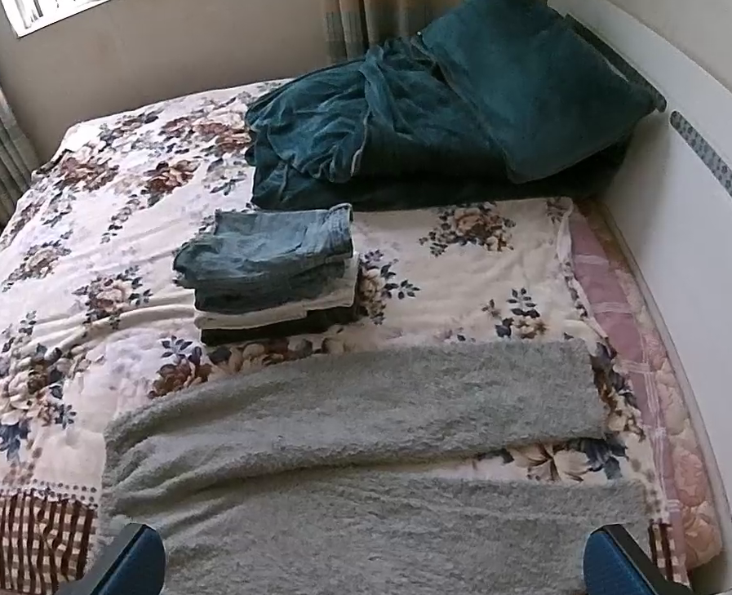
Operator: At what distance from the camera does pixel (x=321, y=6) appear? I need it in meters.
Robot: 1.741 m or so.
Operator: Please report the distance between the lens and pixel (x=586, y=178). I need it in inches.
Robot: About 47.9 in.
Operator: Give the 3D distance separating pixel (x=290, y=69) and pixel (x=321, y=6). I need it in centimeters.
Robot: They're about 30.9 cm apart.
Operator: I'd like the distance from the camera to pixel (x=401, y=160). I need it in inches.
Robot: Approximately 45.3 in.
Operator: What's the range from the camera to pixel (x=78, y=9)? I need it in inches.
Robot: Roughly 66.7 in from the viewpoint.
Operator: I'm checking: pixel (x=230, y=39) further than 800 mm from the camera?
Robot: Yes
